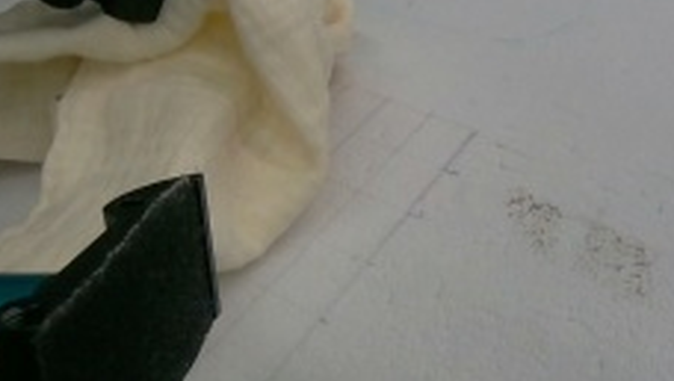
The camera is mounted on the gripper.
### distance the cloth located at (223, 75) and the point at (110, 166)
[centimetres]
It comes to 4.3cm.

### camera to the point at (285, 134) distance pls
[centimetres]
The camera is 20.4cm from the point at (285, 134).

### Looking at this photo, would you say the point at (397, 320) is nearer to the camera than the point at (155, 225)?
No.

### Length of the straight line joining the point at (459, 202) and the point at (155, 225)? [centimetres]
About 14.2cm apart.

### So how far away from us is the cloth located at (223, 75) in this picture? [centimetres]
Approximately 20.6cm.

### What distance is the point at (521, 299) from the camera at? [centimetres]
18.0cm or so.

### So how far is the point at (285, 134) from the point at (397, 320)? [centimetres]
It's about 6.7cm.

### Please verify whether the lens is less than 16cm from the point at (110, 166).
No.

